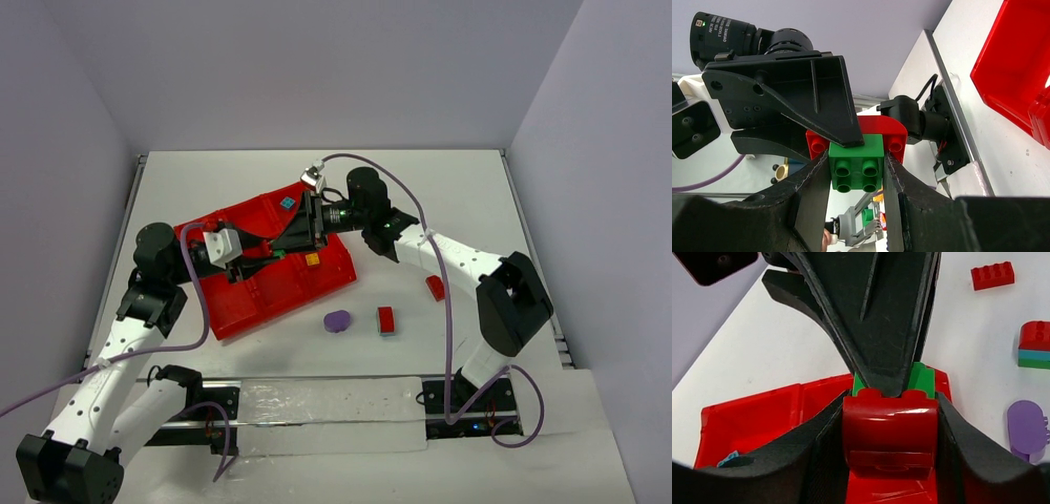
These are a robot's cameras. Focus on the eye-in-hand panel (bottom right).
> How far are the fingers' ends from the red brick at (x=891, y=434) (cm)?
I'd put it at 3.3 centimeters.
